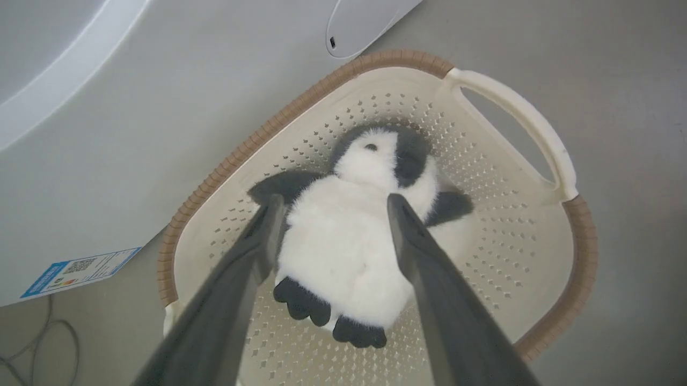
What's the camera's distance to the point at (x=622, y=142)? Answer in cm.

29.0 centimeters

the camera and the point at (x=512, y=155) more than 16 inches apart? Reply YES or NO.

NO

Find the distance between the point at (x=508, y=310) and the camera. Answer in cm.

19.3 centimeters

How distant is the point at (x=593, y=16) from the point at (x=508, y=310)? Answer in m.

0.389 meters

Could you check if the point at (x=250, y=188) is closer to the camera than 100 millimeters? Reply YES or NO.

NO

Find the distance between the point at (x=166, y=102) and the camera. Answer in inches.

8.1 inches

